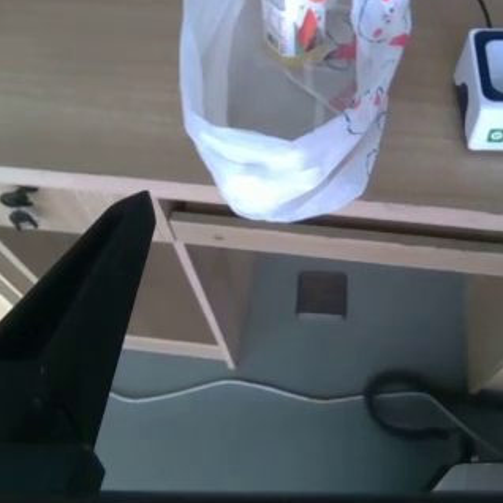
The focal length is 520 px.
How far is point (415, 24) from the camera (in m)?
0.628
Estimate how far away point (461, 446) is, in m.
1.035
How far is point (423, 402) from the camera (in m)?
1.084
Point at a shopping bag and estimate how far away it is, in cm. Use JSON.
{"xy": [271, 108], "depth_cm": 54.1}
